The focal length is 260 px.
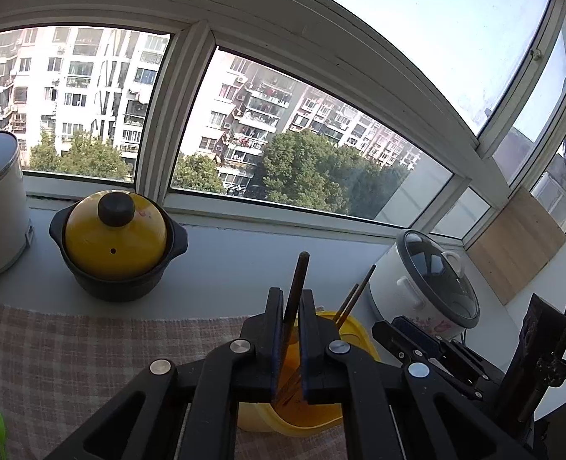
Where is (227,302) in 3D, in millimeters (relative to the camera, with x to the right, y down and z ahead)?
(-86, 112, 382)

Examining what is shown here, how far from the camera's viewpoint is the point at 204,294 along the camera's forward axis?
0.373m

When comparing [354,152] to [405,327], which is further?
[354,152]

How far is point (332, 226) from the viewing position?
0.670 m

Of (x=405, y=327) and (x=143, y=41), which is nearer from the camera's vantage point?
(x=405, y=327)

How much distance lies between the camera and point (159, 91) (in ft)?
0.977

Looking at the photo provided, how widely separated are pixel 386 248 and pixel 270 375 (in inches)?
30.56

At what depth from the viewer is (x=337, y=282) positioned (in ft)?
1.770

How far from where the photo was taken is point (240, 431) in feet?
0.787

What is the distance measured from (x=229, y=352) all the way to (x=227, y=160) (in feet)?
1.455

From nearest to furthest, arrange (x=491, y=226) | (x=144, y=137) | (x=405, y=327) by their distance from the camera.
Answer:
1. (x=405, y=327)
2. (x=144, y=137)
3. (x=491, y=226)

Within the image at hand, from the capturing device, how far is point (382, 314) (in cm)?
46.3

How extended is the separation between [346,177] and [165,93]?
0.456m

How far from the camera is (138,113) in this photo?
1.121 ft

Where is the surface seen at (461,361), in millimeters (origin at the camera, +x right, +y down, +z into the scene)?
(156, 116, 164)

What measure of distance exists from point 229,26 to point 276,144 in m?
0.260

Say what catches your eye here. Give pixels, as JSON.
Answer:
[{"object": "single dark brown chopstick", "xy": [298, 279]}]

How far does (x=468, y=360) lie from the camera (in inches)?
6.40
